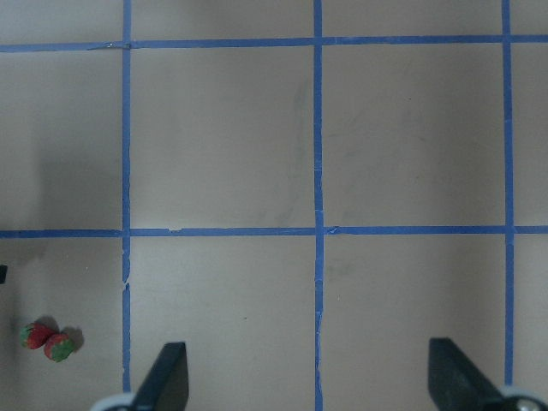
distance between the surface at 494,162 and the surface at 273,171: 0.273 meters
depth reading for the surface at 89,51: 0.498 meters
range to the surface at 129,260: 0.499 meters
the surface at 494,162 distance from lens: 0.490 meters
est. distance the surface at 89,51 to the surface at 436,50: 0.432 meters
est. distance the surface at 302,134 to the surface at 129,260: 0.268 meters
